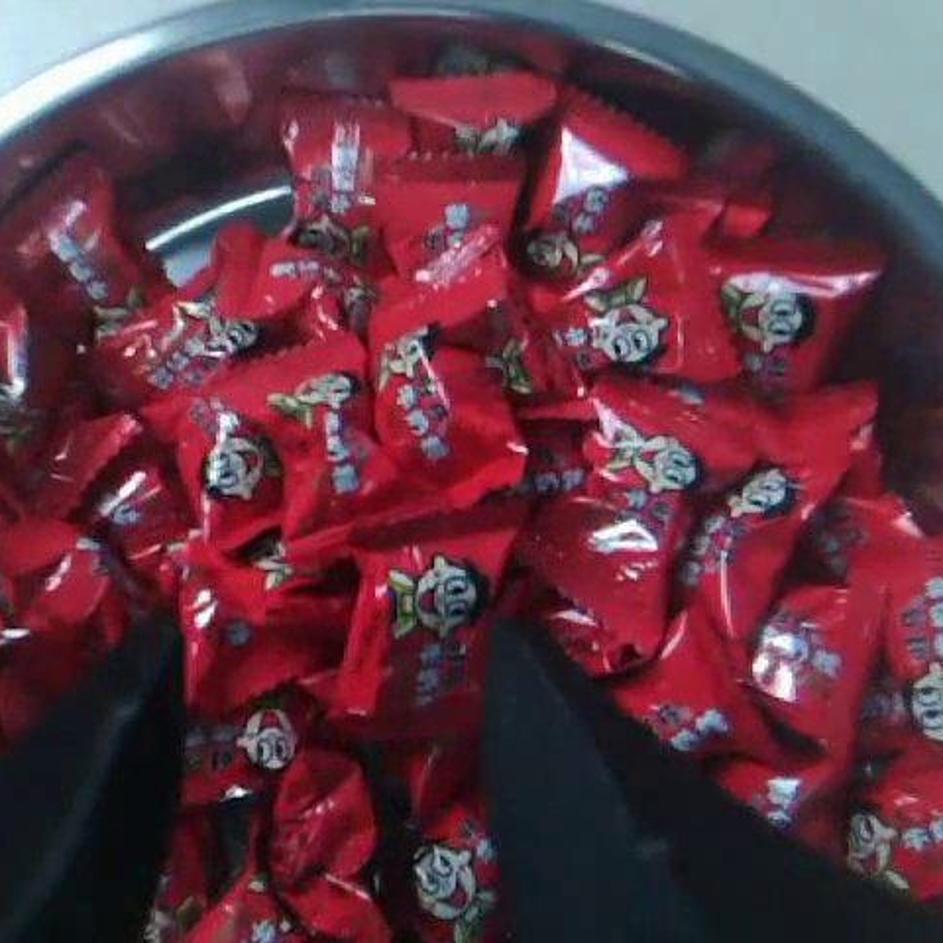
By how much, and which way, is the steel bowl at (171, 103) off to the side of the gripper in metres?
0.031 metres to the left.
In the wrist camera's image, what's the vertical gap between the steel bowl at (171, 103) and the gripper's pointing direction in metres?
0.065 metres up.
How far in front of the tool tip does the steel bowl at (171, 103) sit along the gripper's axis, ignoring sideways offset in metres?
Approximately 0.097 metres.
